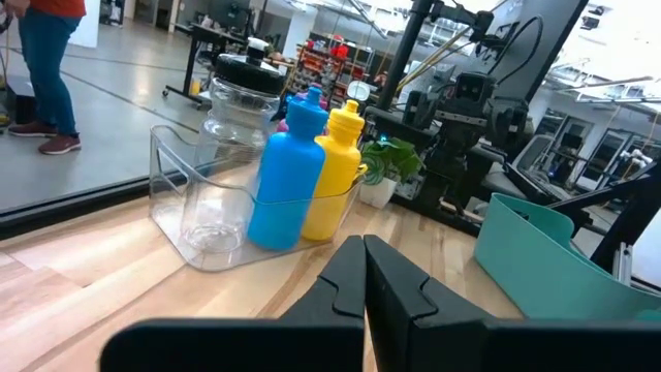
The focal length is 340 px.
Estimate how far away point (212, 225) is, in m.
0.33
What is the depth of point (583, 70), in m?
4.12
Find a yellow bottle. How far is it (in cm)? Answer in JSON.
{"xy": [345, 122], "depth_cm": 42.5}
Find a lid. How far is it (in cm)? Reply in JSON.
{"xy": [306, 119], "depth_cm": 36.8}
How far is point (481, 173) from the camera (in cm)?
97.4
